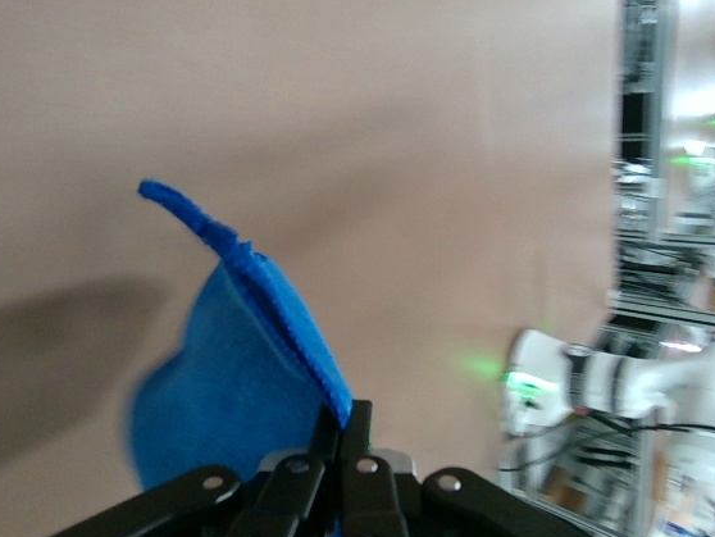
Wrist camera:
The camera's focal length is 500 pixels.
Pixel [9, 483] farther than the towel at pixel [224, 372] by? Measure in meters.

0.192 metres

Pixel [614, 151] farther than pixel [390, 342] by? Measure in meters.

0.672 metres

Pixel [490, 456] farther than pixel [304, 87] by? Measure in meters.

0.462 metres

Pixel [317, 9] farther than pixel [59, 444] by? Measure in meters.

0.130 metres

